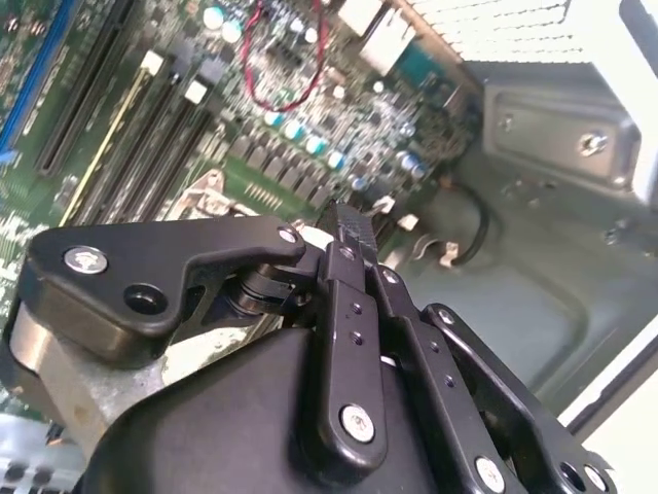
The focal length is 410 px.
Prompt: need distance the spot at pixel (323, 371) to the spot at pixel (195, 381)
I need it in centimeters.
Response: approximately 2.2 centimetres

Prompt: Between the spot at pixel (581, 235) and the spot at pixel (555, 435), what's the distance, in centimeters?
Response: approximately 10.5 centimetres

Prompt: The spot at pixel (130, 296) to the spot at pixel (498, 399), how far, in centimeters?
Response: approximately 8.6 centimetres

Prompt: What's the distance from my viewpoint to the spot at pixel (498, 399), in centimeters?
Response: approximately 9.9 centimetres

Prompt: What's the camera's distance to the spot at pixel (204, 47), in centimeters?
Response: approximately 19.0 centimetres

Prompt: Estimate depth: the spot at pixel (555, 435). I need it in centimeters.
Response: approximately 9.0 centimetres

